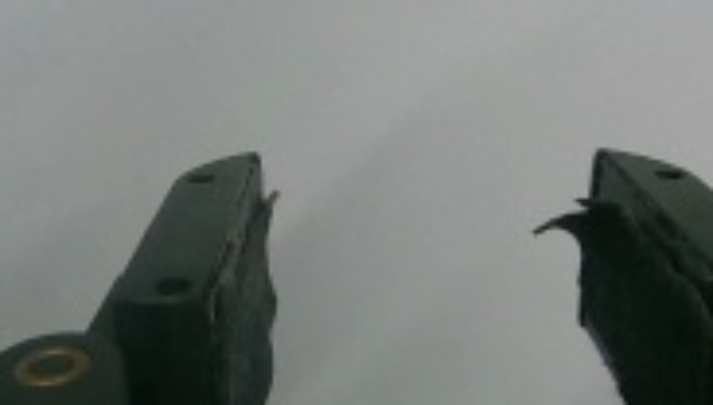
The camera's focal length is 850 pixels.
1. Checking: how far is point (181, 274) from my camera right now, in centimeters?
8.2 cm
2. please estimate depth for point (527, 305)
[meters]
0.175 m
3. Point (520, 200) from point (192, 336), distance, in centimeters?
11.5 cm
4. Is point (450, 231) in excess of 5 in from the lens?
yes
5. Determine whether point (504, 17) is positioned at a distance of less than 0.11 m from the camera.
no
